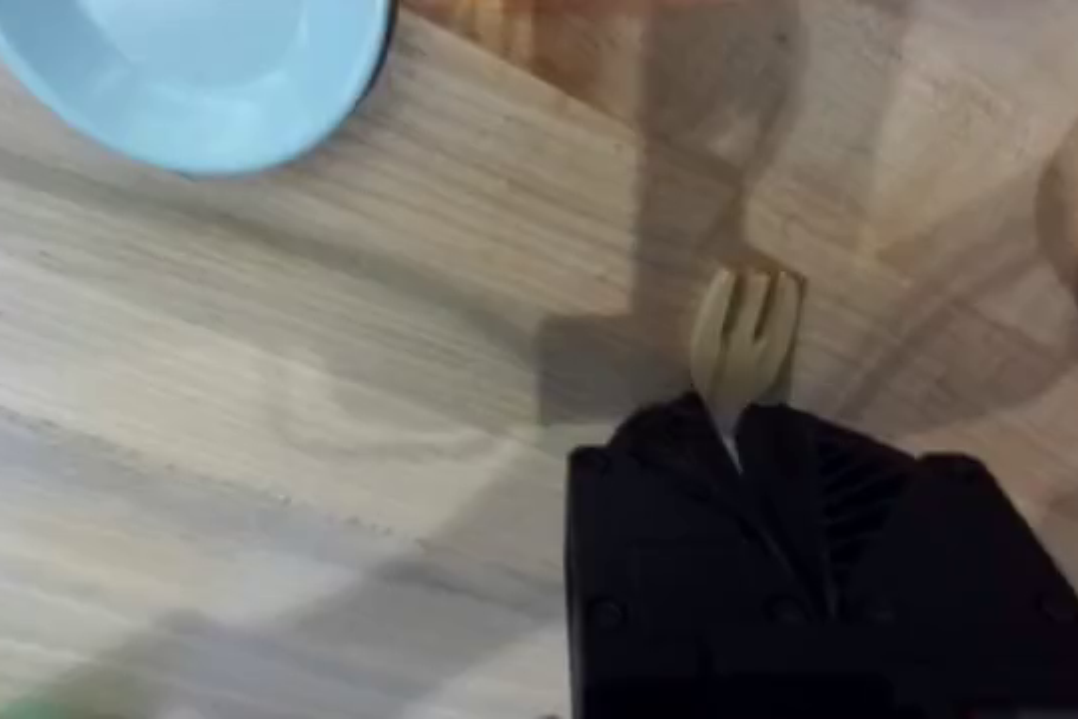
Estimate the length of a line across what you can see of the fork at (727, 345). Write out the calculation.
Real span ≈ 3.0 cm
Endpoints: (692, 338), (792, 358)
Span in the image = √((792 - 692)² + (358 - 338)²) = 102 px
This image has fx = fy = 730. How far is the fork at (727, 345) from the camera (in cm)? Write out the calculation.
Depth = focal length × real span / span in the image = 730 × 3.0 / 102 = 21.5 cm
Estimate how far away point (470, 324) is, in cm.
19.0
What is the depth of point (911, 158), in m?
0.177
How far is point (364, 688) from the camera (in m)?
0.258
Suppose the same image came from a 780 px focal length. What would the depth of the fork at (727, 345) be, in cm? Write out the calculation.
Depth = focal length × real span / span in the image = 780 × 3.0 / 102 = 22.9 cm
